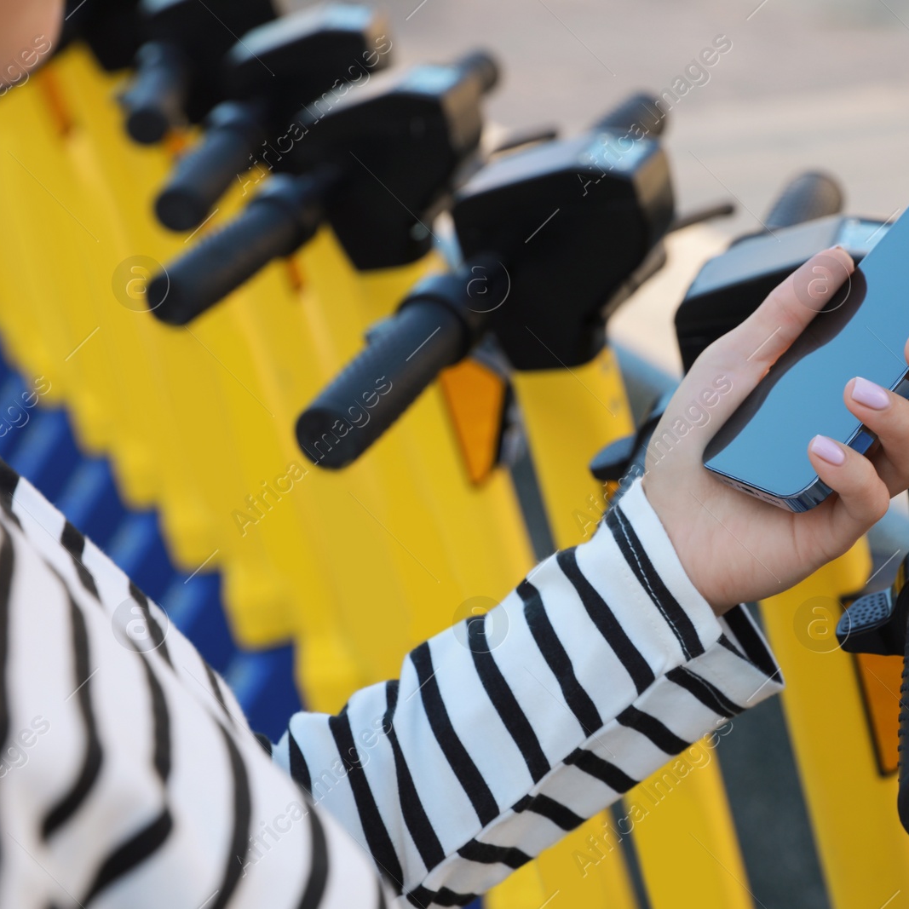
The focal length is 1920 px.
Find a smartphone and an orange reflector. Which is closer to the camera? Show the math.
Smartphone: pixel (887, 313), depth ≈ 60.2 cm
Orange reflector: pixel (474, 413), depth ≈ 93.6 cm
Compare the depths: 60.2 < 93.6
Closer to the camera: smartphone
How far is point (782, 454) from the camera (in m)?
0.606
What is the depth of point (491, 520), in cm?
98.6
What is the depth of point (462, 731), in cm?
68.9
